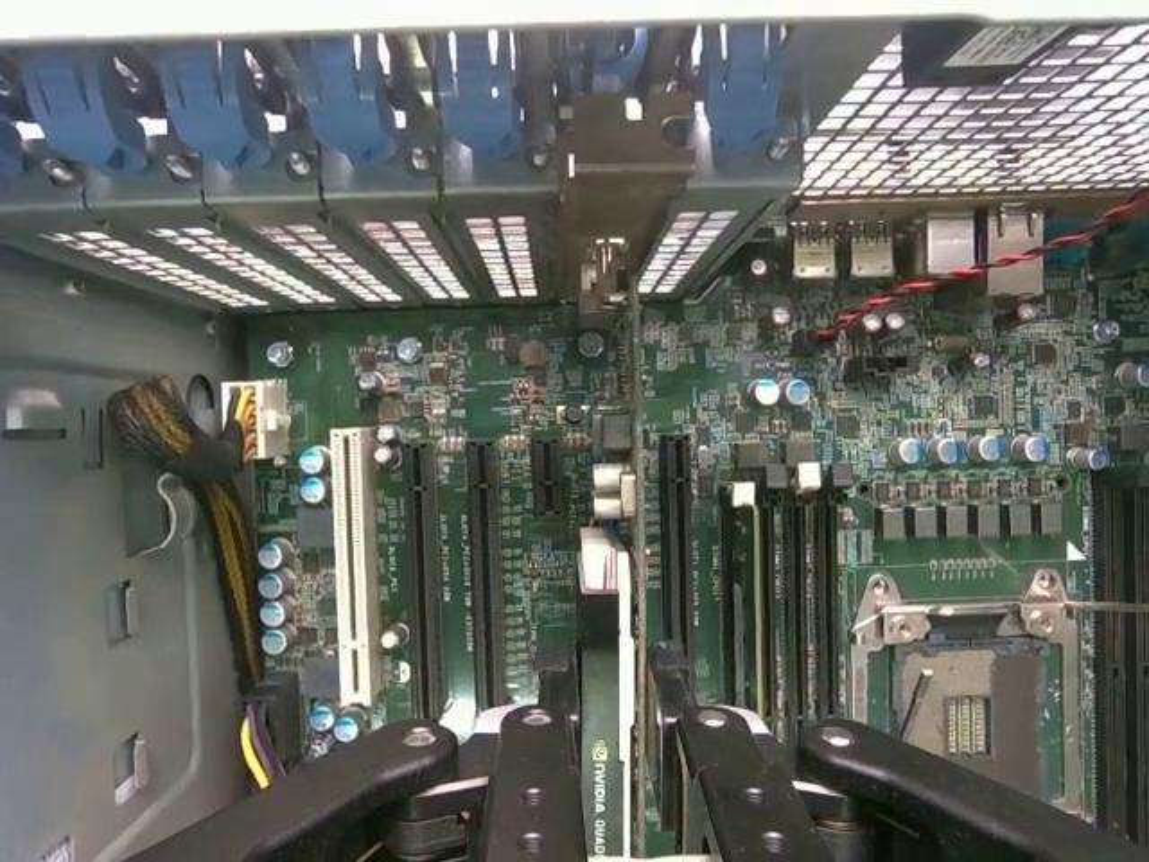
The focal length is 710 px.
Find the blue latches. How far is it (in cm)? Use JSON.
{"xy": [342, 90], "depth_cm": 10.4}
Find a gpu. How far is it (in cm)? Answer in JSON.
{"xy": [607, 602], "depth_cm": 13.7}
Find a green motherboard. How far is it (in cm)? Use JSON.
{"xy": [485, 388], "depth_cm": 22.9}
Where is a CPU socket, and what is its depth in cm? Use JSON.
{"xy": [961, 690], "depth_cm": 23.1}
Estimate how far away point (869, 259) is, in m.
0.21
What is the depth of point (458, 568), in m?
0.23
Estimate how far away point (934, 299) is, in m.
0.23
